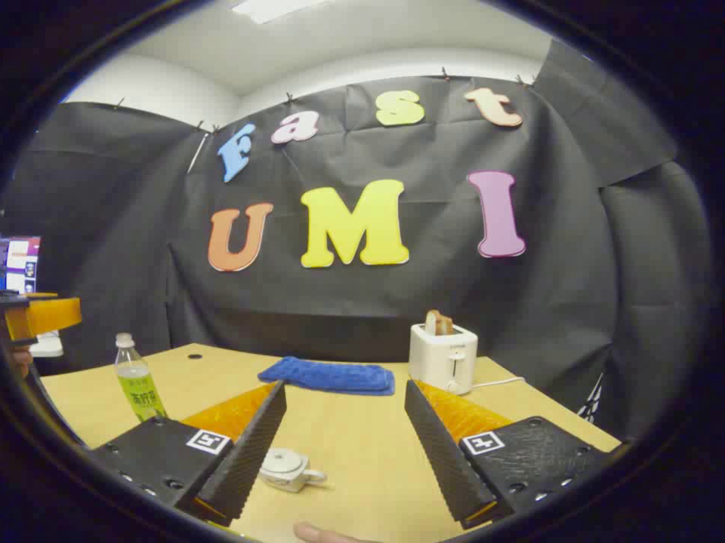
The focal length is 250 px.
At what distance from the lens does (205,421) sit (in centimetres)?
7.2

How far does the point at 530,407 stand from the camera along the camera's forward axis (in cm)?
32.7

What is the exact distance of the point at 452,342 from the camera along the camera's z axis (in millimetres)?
452

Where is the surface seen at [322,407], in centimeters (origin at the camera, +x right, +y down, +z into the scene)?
(-8.1, 33.2, 44.6)

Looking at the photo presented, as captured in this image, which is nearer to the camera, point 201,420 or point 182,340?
point 201,420

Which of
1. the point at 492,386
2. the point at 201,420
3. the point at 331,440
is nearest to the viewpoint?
the point at 201,420

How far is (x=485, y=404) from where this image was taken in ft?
1.282

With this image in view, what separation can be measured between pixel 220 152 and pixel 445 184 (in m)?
1.191

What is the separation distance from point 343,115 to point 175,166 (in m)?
0.996

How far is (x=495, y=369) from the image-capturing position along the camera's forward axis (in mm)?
562

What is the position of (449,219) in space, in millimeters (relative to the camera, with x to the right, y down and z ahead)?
(263, -176, 690)

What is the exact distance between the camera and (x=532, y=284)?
1.940 ft

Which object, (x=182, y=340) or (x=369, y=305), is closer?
(x=369, y=305)

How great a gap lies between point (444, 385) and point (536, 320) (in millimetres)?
381

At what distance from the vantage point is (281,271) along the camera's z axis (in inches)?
31.90

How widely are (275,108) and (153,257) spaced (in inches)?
43.95

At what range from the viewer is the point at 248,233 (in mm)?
872
